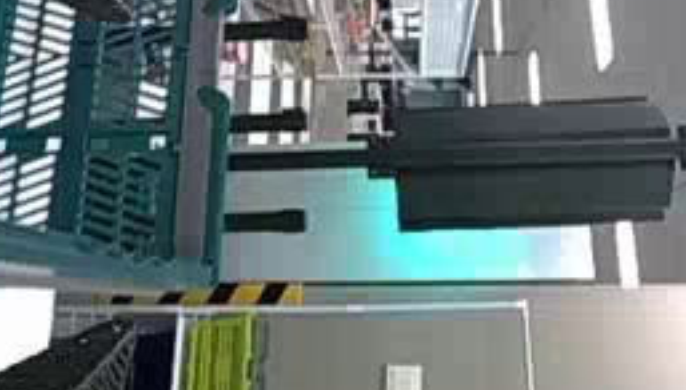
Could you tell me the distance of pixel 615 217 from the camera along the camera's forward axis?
1.50 m

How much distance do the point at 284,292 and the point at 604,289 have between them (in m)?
1.17

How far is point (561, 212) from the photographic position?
1.50 meters

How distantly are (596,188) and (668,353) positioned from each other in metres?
0.90

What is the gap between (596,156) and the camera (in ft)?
4.59

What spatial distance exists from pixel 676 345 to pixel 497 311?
2.024ft

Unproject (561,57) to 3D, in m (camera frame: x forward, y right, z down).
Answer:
(5.300, 2.057, -1.292)

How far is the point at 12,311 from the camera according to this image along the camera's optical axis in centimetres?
63.6

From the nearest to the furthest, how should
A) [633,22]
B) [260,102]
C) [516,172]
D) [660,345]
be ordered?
[516,172] < [660,345] < [633,22] < [260,102]

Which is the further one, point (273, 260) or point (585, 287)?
point (273, 260)

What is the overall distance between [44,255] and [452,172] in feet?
4.16

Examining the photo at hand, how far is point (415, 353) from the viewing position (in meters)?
2.09

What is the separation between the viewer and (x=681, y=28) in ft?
10.60

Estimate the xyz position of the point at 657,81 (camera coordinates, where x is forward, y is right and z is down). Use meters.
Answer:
(3.468, 1.951, -0.703)

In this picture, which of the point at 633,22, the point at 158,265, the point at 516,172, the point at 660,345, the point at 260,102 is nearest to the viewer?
the point at 158,265

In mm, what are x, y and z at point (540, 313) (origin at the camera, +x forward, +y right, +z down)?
(2068, 709, 425)

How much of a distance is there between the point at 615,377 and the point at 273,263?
129.1 cm

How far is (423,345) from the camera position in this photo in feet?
6.88

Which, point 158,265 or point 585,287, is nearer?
point 158,265

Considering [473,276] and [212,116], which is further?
[473,276]

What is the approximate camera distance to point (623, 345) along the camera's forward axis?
2001 millimetres

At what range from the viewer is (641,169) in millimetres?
1423

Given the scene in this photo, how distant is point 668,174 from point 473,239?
856 millimetres
